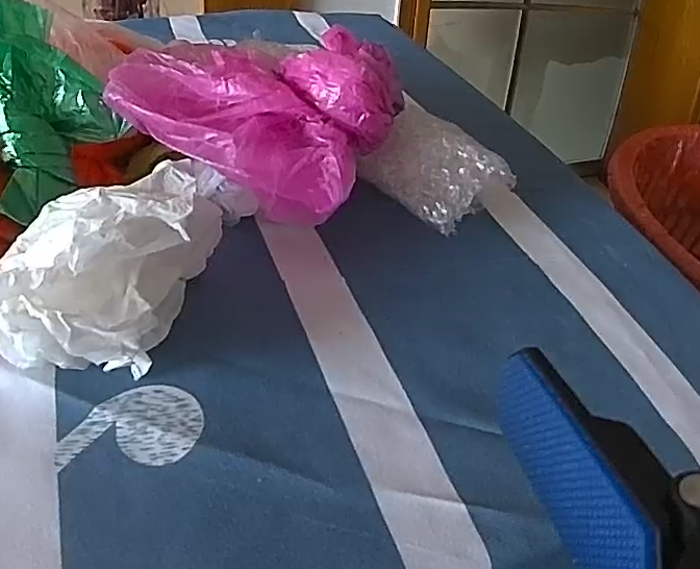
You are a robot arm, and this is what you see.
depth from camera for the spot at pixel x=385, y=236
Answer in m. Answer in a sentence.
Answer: The distance from the camera to the spot at pixel x=385, y=236 is 0.332 meters.
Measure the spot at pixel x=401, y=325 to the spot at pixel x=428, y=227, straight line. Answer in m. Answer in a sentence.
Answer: The distance of the spot at pixel x=401, y=325 from the spot at pixel x=428, y=227 is about 0.081 meters.
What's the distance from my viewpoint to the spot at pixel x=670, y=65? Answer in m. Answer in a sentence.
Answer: From the lens, the spot at pixel x=670, y=65 is about 1.592 meters away.
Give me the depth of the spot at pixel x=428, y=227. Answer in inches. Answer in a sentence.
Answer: The range from the camera to the spot at pixel x=428, y=227 is 13.5 inches.
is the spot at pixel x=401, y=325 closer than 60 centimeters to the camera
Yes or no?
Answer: yes
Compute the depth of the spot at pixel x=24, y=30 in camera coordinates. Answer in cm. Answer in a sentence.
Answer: The spot at pixel x=24, y=30 is at a depth of 28.1 centimeters.
